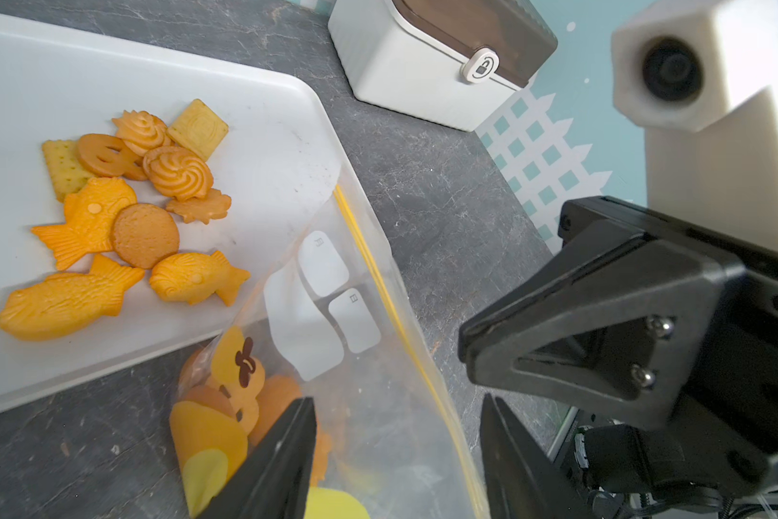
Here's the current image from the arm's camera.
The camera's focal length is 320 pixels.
Question for the scene: gripper goes 3 in ahead in its facing direction — is the tray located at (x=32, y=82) still beyond it?
[A] No
[B] Yes
[B] Yes
Operator question: is the tray on the right of the gripper?
[A] No
[B] Yes
[A] No
